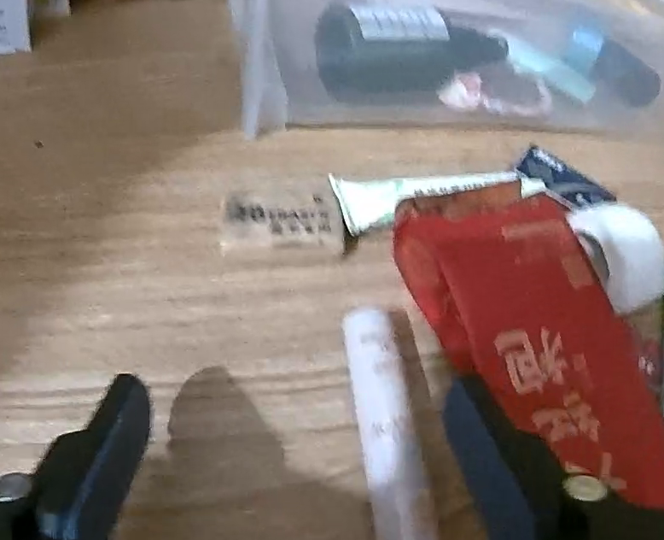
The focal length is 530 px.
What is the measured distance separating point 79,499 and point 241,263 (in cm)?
10.8

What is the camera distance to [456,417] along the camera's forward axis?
107mm

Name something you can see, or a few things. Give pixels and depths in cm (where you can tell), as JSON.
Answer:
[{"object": "clear bin", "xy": [263, 55]}, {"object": "red packet", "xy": [539, 329], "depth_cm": 14.3}, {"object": "small printed block", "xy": [282, 227], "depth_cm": 16.7}, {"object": "white tape roll", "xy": [629, 250], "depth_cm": 14.8}]

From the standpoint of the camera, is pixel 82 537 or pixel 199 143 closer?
pixel 82 537

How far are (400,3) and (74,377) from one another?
6.58 inches

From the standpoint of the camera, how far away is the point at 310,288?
0.167 m

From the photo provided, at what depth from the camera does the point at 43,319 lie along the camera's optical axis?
0.145 metres

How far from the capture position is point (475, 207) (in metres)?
0.162

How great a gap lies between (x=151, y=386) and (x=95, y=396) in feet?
0.055

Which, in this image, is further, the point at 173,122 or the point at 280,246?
the point at 173,122

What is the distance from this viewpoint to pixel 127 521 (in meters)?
0.114

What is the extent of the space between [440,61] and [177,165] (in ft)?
0.377

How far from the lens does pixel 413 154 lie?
0.714 feet

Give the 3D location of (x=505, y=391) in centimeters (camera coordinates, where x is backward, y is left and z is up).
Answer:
(-13.4, -4.7, -3.3)

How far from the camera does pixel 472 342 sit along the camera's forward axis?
13.9 centimetres

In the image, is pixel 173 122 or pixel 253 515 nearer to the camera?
pixel 253 515

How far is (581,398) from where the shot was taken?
134 mm

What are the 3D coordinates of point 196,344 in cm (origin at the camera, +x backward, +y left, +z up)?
(-14.9, 3.9, -2.2)
